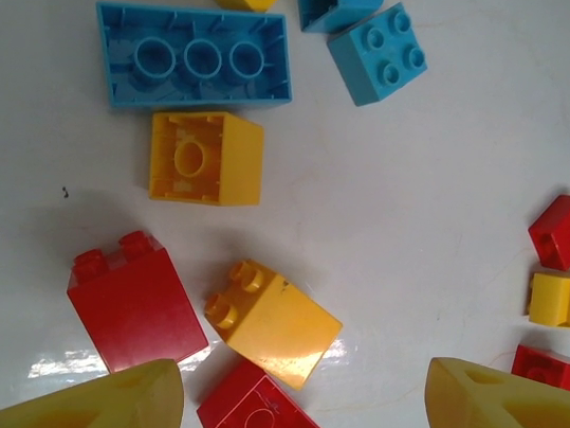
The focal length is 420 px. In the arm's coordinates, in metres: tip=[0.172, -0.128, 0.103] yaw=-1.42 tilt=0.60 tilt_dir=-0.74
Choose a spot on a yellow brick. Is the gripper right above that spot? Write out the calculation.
Yellow brick: pixel (272, 321)
Going straight down, the gripper lands at: (215, 305)
Error right in the picture ≈ 0.018 m
Error up in the picture ≈ -0.006 m
Picture right, in the arm's axes = (cos(yaw), sin(yaw)) = (cos(-1.42), sin(-1.42)) = (0.150, -0.989)
Picture up, in the arm's axes = (-sin(yaw), cos(yaw)) = (0.989, 0.150)
Move = error right * picture right + error up * picture up = 0.018 * (0.150, -0.989) + (-0.006) * (0.989, 0.150) = (-0.003, -0.019) m
Goal = tip + move = (0.172, -0.128) + (-0.003, -0.019) = (0.169, -0.147) m
Distance to move = sqrt((-0.003)^2 + (-0.019)^2) = 0.019 m
Lined up (within 0.02 m)? 0.019 < 0.02, so yes
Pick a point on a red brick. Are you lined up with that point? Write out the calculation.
Red brick: pixel (262, 427)
Going straight down, the gripper lands at: (215, 305)
Error right in the picture ≈ 0.017 m
Error up in the picture ≈ -0.052 m
Picture right, in the arm's axes = (cos(yaw), sin(yaw)) = (cos(-1.42), sin(-1.42)) = (0.150, -0.989)
Picture up, in the arm's axes = (-sin(yaw), cos(yaw)) = (0.989, 0.150)
Move = error right * picture right + error up * picture up = 0.017 * (0.150, -0.989) + (-0.052) * (0.989, 0.150) = (-0.049, -0.025) m
Goal = tip + move = (0.172, -0.128) + (-0.049, -0.025) = (0.123, -0.153) m
Distance to move = sqrt((-0.049)^2 + (-0.025)^2) = 0.055 m
Lined up (within 0.02 m)? 0.055 >= 0.02, so no
